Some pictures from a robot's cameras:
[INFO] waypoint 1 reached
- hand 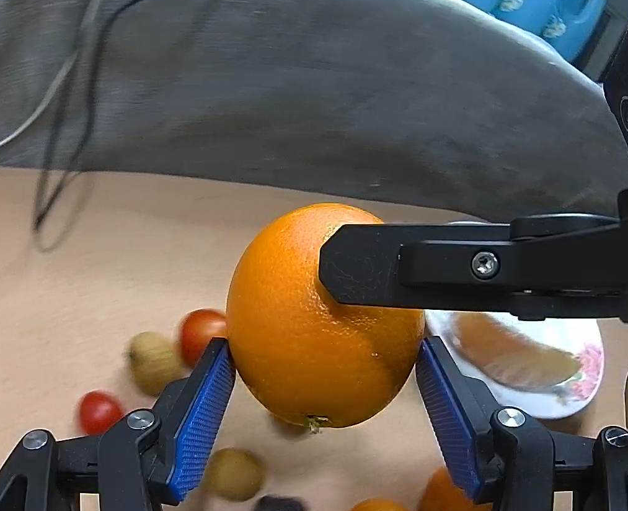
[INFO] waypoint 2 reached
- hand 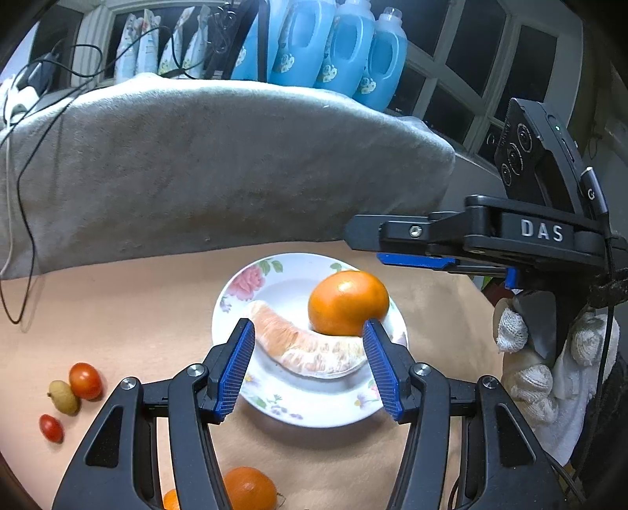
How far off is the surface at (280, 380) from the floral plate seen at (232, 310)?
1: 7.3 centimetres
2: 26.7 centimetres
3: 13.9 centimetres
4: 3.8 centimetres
1
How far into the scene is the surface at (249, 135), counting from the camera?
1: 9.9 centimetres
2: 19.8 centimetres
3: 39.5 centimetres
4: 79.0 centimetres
2
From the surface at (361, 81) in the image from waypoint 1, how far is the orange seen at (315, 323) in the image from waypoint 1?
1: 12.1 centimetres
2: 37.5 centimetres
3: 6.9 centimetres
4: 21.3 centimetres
4
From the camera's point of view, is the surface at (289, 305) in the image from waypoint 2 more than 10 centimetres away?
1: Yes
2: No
1
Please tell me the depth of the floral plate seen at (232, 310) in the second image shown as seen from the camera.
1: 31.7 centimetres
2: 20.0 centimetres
2
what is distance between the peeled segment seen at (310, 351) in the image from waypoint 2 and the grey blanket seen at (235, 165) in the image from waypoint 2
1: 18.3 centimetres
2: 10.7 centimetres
1
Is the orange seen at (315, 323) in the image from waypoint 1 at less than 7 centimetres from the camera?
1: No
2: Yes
1
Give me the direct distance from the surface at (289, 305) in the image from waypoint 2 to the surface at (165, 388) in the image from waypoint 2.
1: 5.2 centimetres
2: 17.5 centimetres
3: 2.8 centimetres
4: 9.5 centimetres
2
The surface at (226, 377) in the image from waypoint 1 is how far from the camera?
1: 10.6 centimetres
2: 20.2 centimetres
1
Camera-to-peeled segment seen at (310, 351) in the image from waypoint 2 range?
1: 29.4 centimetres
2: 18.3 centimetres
2
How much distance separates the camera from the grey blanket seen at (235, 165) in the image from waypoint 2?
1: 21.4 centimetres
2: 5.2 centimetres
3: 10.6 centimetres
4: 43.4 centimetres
1
